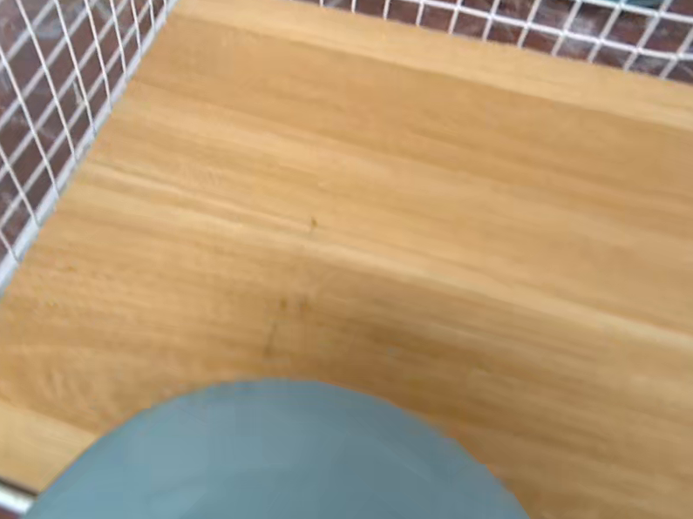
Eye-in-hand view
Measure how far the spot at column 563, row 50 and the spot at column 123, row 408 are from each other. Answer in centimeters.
21.5 cm
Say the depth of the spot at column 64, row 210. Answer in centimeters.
18.0 cm
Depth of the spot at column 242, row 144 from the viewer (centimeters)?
20.0 cm
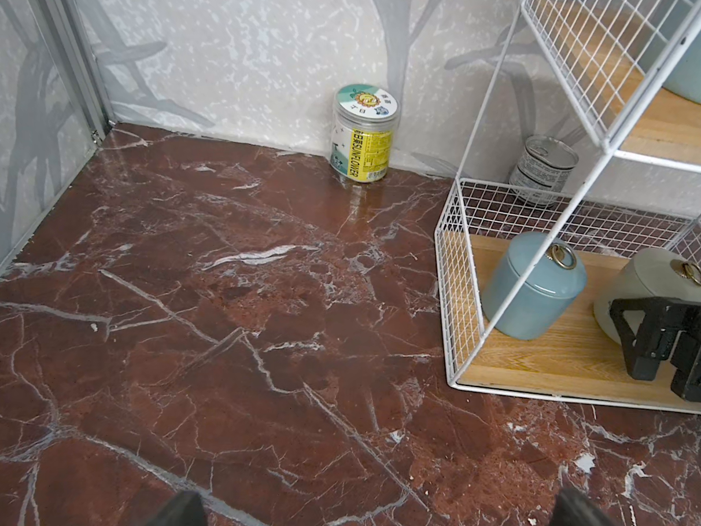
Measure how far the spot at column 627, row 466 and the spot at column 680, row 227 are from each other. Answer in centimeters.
42.7 cm
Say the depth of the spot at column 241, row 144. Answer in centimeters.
54.8 cm
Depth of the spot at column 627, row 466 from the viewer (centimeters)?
32.8 cm
